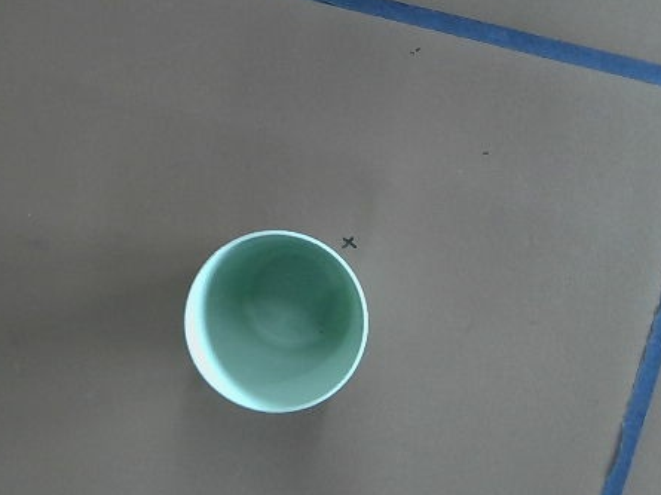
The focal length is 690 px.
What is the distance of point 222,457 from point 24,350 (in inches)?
4.91

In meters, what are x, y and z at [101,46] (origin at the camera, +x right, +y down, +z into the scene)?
(-0.124, -0.109, 0.364)

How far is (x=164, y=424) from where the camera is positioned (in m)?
0.38

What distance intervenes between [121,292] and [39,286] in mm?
47

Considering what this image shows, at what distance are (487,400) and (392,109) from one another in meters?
0.16

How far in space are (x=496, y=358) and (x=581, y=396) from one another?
47 millimetres

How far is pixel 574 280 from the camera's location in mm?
362

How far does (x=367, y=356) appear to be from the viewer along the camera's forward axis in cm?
36.9

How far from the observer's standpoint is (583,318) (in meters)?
0.36

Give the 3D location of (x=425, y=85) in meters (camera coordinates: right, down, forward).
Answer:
(0.049, -0.085, 0.359)

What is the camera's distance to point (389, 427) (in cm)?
37.1

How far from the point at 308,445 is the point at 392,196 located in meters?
0.14

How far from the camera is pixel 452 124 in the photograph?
0.36m

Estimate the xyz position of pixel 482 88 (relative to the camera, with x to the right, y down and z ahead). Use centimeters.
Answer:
(7.8, -8.2, 35.8)

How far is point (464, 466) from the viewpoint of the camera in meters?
0.37

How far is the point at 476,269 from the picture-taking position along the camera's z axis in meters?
0.36

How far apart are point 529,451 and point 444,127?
0.17 meters

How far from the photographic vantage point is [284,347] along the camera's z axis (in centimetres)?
36.3
